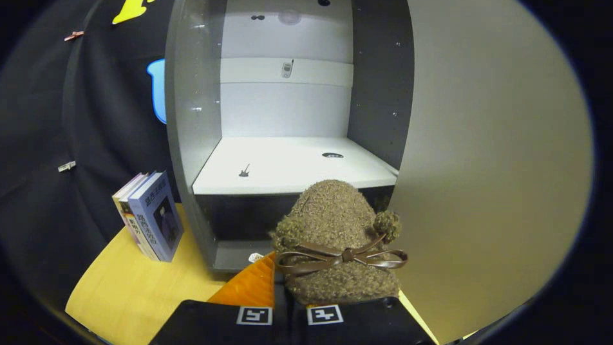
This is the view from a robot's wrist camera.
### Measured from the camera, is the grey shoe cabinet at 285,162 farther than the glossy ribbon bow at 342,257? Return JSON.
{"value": true}

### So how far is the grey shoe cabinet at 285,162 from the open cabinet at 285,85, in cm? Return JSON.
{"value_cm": 25.5}

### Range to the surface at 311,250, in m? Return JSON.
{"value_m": 0.113}

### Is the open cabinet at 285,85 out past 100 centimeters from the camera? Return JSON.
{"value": false}

